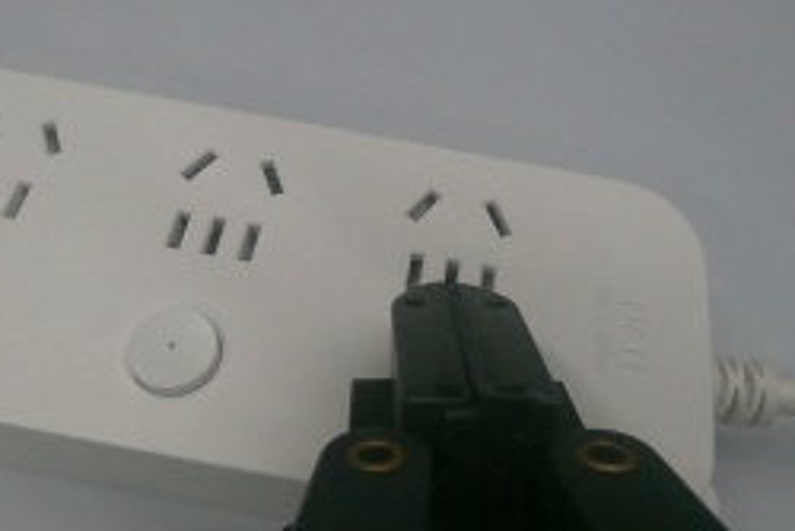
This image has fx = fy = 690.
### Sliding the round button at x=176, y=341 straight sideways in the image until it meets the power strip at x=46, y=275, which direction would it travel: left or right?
Left.

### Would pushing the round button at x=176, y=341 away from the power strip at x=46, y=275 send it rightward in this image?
Yes.

